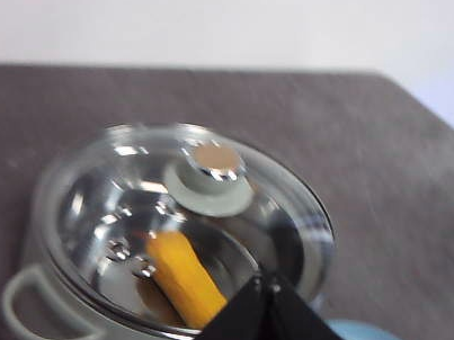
Question: Q: lateral offset of the corn from the end effector's fingertips.
a. left: 3 inches
b. right: 3 inches
Answer: a

Question: What's the approach-axis offset to the corn from the fingertips?
a. 6 inches
b. 2 inches
c. 4 inches
d. 10 inches
Answer: d

